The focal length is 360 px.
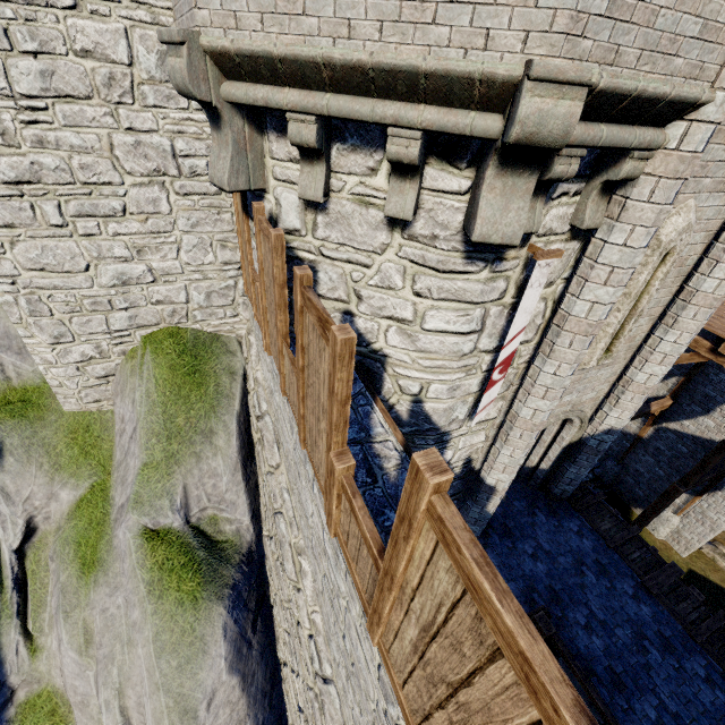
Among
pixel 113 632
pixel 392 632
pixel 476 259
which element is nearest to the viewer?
pixel 392 632

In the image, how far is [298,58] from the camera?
3.17m

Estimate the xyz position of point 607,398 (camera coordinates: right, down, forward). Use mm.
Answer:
(5185, 754, 7664)

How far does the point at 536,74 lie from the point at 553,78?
5.2 inches

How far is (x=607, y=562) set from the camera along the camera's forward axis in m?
8.43

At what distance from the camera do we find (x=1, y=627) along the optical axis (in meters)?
7.02

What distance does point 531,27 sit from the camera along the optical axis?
8.34ft

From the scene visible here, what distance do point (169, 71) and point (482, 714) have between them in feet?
18.0

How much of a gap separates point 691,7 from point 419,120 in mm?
2131

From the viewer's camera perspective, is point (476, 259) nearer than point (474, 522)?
Yes

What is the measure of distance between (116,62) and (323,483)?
6.08m

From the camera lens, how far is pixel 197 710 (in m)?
6.22

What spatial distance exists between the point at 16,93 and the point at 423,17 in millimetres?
5332

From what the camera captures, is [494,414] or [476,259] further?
[494,414]

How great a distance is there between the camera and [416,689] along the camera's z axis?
225cm

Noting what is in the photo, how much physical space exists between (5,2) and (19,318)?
4.37m

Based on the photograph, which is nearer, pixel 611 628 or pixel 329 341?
pixel 329 341

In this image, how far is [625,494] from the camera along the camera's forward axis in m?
16.4

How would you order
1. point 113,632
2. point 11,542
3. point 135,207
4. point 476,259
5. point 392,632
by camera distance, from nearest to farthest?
point 392,632, point 476,259, point 135,207, point 113,632, point 11,542

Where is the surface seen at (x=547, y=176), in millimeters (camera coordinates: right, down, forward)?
(1728, -1739, 3383)

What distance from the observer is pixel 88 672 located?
6828 mm

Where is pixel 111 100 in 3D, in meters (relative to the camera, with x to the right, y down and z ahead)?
(-3.48, -3.64, 5.03)

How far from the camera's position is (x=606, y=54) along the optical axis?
272 centimetres
